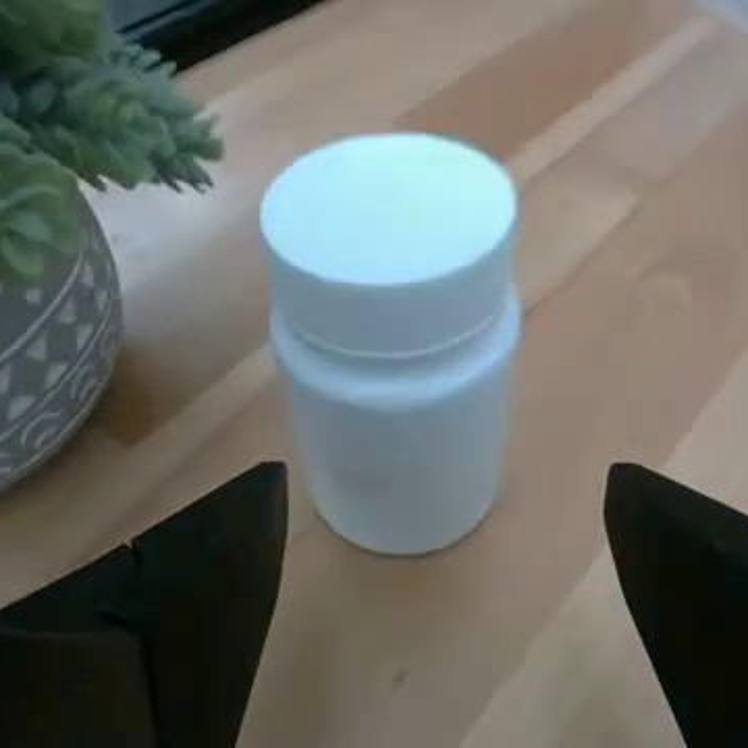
The maximum extent of the white pill bottle near [389, 208] is roughly 0.077 meters.
The distance between the lens and the white pill bottle near [389, 208] is 0.096 meters.
The width of the white pill bottle near [389, 208] is 0.038 meters.
